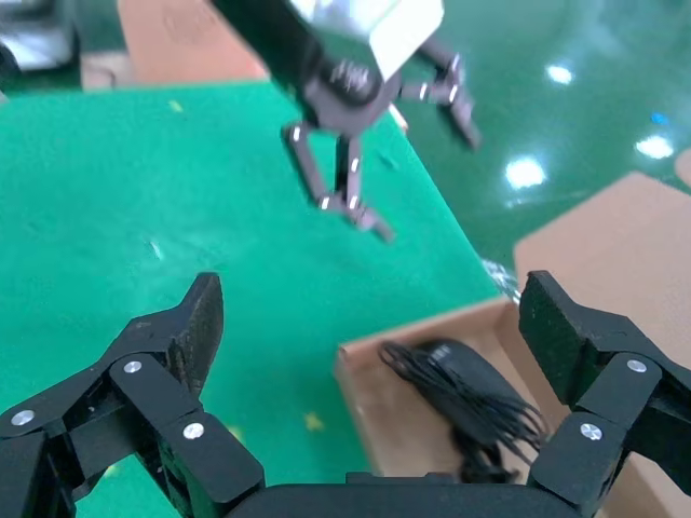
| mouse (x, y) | [468, 378] |
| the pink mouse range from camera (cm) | Pink mouse not found |
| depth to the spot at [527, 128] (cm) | 161 |
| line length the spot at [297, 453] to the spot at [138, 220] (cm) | 31 |
